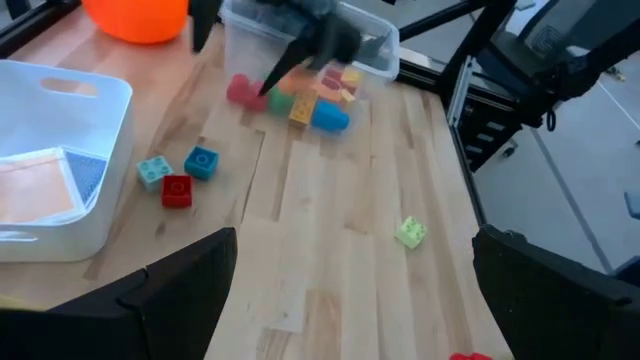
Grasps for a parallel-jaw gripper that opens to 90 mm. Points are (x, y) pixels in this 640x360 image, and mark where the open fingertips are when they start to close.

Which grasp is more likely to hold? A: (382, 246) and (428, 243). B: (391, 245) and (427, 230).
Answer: B

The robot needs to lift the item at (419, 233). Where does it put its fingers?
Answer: [[394, 222], [423, 246]]

